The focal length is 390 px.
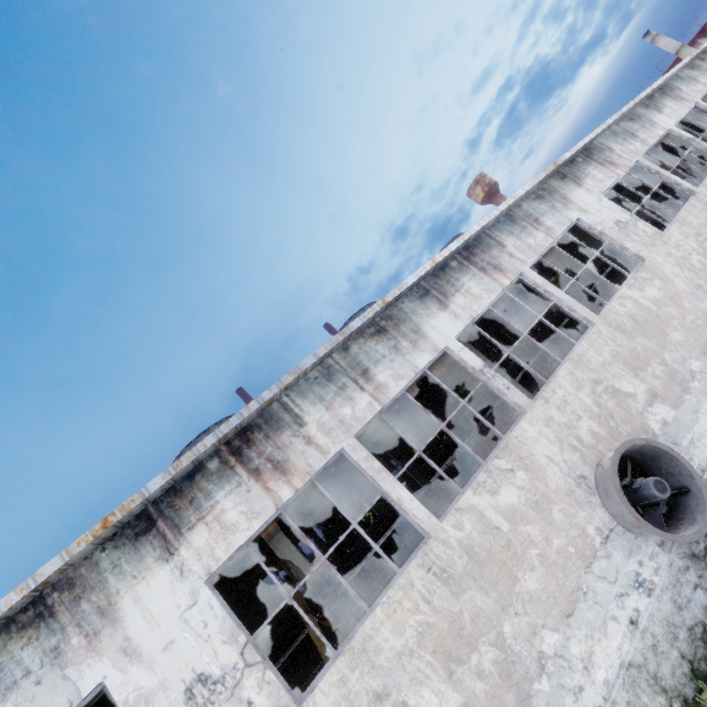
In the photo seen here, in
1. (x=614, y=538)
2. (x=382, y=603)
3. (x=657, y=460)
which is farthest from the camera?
(x=657, y=460)

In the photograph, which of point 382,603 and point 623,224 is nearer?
point 382,603

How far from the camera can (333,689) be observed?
6742 millimetres

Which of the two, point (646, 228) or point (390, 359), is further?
point (646, 228)

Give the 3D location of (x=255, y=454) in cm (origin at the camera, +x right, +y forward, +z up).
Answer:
(-219, 853, -223)

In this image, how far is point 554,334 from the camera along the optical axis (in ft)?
110

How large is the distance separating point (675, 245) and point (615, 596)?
40.8 ft

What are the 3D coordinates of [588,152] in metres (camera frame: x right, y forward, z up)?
(9.84, 16.85, 8.44)

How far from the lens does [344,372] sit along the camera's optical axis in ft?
32.4

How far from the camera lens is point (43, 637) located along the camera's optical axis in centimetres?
645

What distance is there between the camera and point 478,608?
25.3 ft

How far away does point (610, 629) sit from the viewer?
7.90m

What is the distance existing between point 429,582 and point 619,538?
14.7ft

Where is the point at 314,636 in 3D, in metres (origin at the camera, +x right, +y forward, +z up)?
(-1.08, 10.66, -7.77)

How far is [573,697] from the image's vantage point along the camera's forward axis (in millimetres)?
7236

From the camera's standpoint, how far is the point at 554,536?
8.63 metres

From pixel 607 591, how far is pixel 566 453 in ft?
9.41

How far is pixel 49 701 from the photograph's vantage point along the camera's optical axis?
240 inches

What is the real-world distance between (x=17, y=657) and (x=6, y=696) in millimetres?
501

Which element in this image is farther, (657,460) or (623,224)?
(623,224)

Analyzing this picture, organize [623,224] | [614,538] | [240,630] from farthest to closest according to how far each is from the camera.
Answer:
[623,224] → [614,538] → [240,630]

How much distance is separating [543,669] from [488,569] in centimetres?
179

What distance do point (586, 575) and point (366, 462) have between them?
5081mm
